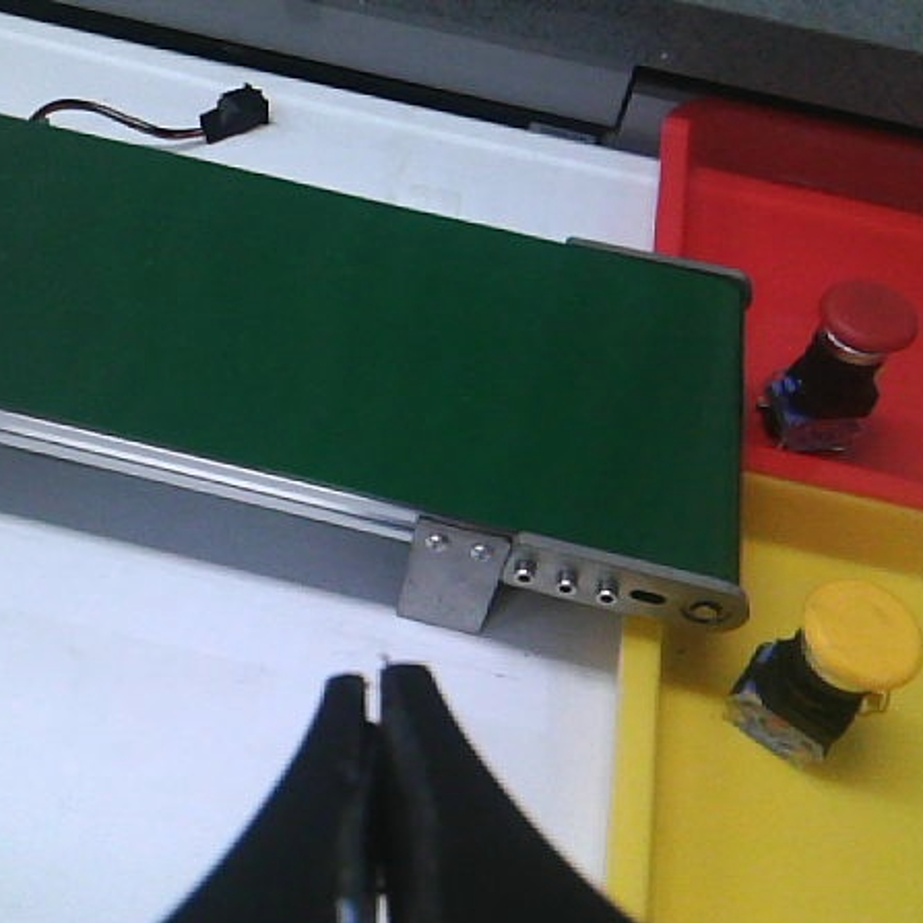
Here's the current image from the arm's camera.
Say how far the tool tip is from the yellow tray at <872, 870>. 0.311 m.
Gripper pointing at the green conveyor belt at <234, 333> with under 0.02 m of offset from its axis? nope
How far is the fingertip position from the yellow button at <831, 661>? Close to 0.247 m.
Does the red button at <841, 362> lie left or right of the jaws? Hmm, right.
how far do I still have to push forward to be even with the red button at <841, 362> About 0.303 m, forward only.
Along the approach vector, what's the offset from the TCP to the green conveyor belt at <234, 333>? Looks like 0.277 m.
